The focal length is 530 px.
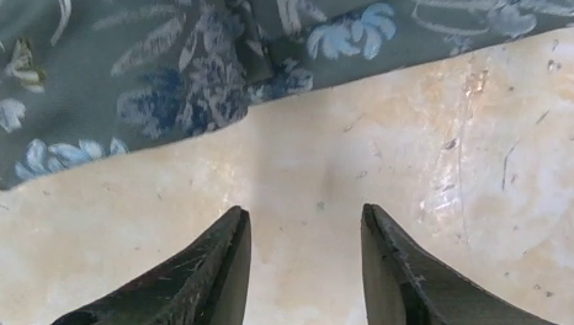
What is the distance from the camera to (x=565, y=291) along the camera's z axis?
19.2cm

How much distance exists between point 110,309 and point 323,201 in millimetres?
118

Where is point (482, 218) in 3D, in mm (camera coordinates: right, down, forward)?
(70, 20, 188)

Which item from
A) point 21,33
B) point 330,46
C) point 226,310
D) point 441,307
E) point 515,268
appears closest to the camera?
point 441,307

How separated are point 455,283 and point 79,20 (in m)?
0.102

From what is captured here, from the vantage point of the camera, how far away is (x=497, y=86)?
177 millimetres

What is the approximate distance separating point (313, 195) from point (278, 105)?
34 mm

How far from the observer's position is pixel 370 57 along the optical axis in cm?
16.8

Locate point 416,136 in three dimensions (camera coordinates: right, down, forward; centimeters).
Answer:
(4.5, -0.9, 18.3)

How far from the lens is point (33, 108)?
0.132 meters

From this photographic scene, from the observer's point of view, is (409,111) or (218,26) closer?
(218,26)

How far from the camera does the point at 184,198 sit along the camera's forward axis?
19.4cm

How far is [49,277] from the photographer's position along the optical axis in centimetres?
20.5

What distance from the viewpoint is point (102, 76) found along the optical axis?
0.130 m

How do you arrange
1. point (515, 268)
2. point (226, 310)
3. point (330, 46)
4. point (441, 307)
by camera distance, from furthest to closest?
point (515, 268) > point (330, 46) > point (226, 310) > point (441, 307)

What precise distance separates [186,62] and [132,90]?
1.5 centimetres

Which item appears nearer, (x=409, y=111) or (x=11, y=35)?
(x=11, y=35)

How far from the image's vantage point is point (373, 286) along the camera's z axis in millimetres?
118

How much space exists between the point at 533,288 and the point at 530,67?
0.268ft

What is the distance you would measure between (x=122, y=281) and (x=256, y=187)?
63 millimetres

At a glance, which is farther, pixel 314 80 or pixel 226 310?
pixel 314 80

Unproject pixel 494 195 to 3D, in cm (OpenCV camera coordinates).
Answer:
(7.4, 1.2, 18.6)

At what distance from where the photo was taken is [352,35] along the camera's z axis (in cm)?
16.5
